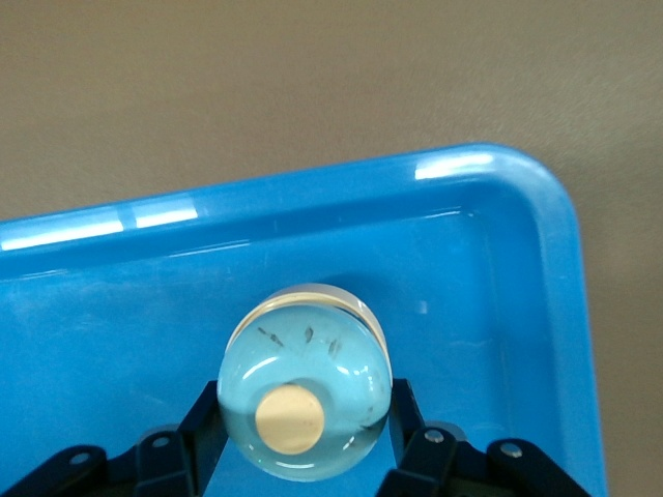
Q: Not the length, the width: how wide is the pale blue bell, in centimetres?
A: 5.7cm
